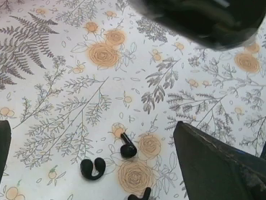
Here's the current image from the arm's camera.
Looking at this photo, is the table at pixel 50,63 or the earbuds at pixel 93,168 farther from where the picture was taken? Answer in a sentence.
The table is further away.

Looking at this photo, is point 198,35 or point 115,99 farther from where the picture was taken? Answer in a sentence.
Point 115,99 is further away.

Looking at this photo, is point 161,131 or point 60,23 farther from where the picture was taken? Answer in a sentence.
Point 60,23 is further away.

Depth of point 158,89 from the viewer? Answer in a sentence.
I'd estimate 15.0 inches.

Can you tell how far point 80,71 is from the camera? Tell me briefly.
About 14.4 inches from the camera.

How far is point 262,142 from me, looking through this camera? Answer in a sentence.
I'd estimate 14.8 inches.

